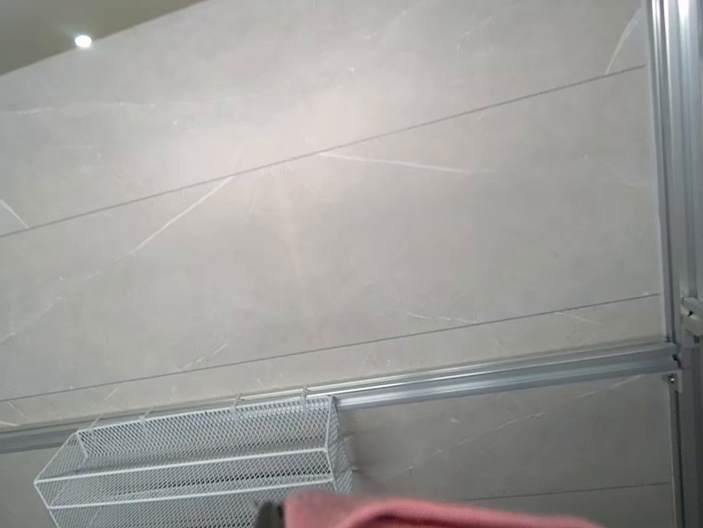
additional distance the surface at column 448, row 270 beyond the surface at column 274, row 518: 53.1 cm
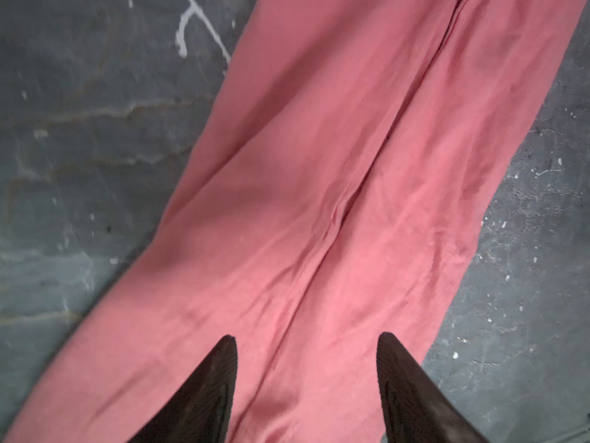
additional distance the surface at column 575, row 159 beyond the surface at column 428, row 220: 7.4 cm
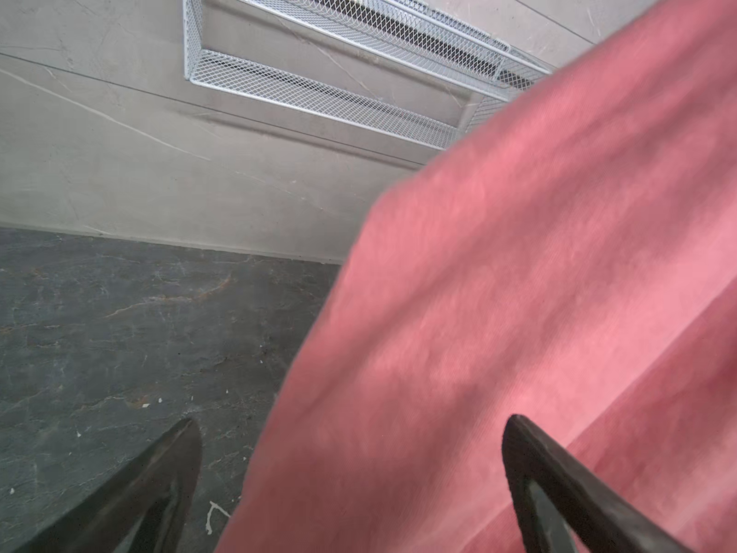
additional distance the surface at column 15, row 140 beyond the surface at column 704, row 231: 28.4 cm
